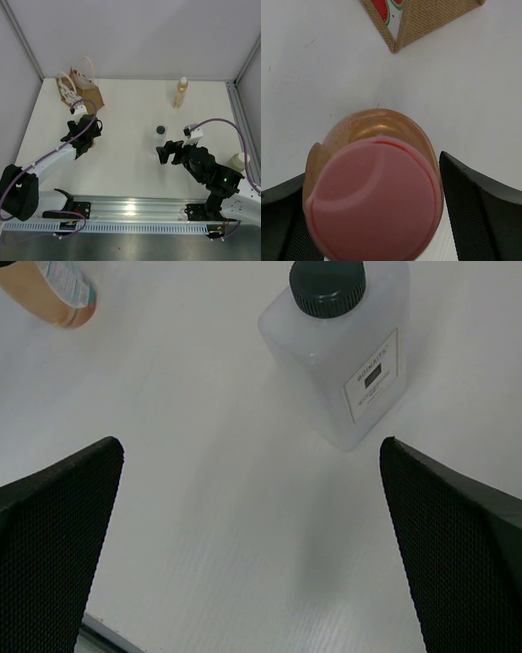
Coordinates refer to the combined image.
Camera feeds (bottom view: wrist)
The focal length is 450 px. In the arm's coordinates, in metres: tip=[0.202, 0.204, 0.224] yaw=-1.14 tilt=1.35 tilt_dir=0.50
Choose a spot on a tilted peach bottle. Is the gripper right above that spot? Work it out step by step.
Tilted peach bottle: at (45, 285)
Spot straight below the gripper: (342, 535)
Gap right in the picture ~ -0.259 m
Gap up in the picture ~ 0.240 m
Picture right, in the arm's axes = (cos(yaw), sin(yaw)) = (cos(-1.14), sin(-1.14)) = (0.418, -0.909)
Picture up, in the arm's axes = (-sin(yaw), cos(yaw)) = (0.909, 0.418)
Move = gap right * picture right + gap up * picture up = -0.259 * (0.418, -0.909) + 0.240 * (0.909, 0.418) = (0.110, 0.336) m
New position = tip + move = (0.202, 0.204) + (0.110, 0.336) = (0.312, 0.540) m
Length of the move = sqrt(0.110**2 + 0.336**2) = 0.354 m
Lined up (within 0.02 m)? 0.354 >= 0.02, so no
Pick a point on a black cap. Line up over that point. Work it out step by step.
Black cap: at (328, 280)
Spot straight below the gripper: (342, 535)
Gap right in the picture ~ 0.028 m (as if seen from straight overhead; perspective puts the point's pixel left of the landing spot)
Gap up in the picture ~ 0.086 m
Picture right, in the arm's axes = (cos(yaw), sin(yaw)) = (cos(-1.14), sin(-1.14)) = (0.418, -0.909)
Picture up, in the arm's axes = (-sin(yaw), cos(yaw)) = (0.909, 0.418)
Move = gap right * picture right + gap up * picture up = 0.028 * (0.418, -0.909) + 0.086 * (0.909, 0.418) = (0.090, 0.010) m
New position = tip + move = (0.202, 0.204) + (0.090, 0.010) = (0.292, 0.214) m
Length of the move = sqrt(0.090**2 + 0.010**2) = 0.091 m
Lined up to begin with (within 0.02 m)? 0.091 >= 0.02, so no
